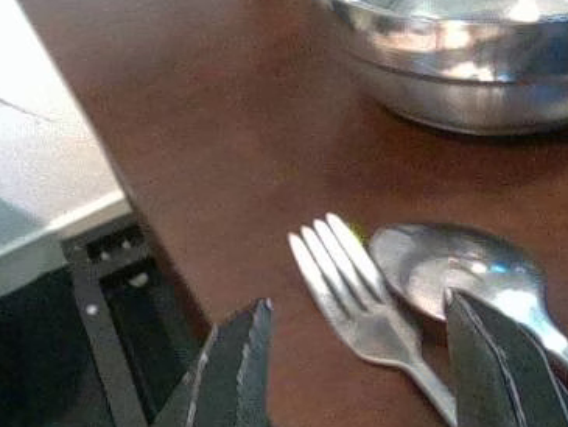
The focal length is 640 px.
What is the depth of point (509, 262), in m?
0.201
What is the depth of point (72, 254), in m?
0.973
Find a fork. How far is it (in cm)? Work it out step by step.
Pixel: (355, 301)
Edge pixels: (350, 347), (402, 313)
Apparent size = √((402 - 350)² + (347 - 313)²) = 62 px
True size ≈ 2.0 cm
Depth = focal length · true size / apparent size = 640 · 2.0 / 62 = 20.6 cm
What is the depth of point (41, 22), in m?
0.413
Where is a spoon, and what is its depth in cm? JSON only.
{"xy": [425, 259], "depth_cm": 20.6}
